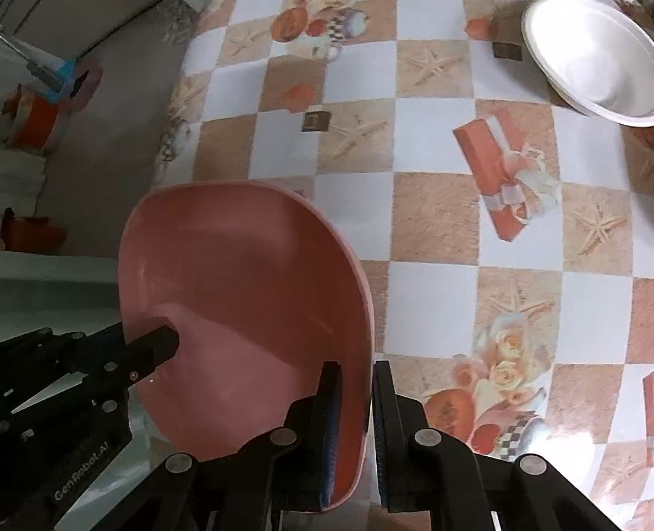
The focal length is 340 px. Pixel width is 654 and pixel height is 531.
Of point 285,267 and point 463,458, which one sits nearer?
point 463,458

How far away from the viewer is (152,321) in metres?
0.169

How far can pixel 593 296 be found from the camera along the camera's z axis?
0.180 m

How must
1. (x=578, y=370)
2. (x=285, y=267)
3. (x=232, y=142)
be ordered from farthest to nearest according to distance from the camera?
1. (x=232, y=142)
2. (x=578, y=370)
3. (x=285, y=267)

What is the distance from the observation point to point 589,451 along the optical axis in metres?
0.167

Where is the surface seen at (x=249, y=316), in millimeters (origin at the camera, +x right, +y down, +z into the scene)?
(-36, 23, 153)

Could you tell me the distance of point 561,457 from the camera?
17.5 cm

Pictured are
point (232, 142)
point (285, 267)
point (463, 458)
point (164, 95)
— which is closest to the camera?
point (463, 458)

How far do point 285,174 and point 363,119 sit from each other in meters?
0.075

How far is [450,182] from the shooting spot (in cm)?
22.0

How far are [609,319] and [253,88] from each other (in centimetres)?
35.1

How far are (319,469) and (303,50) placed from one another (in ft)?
1.048

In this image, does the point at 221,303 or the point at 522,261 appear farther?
the point at 522,261

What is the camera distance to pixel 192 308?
0.554 feet

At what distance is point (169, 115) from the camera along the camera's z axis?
311 mm

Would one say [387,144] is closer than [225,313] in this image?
No

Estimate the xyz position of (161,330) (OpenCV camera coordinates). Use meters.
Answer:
(-0.088, 0.033, 0.163)

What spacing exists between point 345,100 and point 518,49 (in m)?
0.154

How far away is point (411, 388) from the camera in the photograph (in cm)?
22.0

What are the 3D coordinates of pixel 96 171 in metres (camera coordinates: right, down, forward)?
(-1.048, -0.436, 1.236)

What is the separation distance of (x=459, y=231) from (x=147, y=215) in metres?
0.189

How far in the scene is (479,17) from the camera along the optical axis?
0.216 metres

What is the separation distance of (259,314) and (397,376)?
121 mm
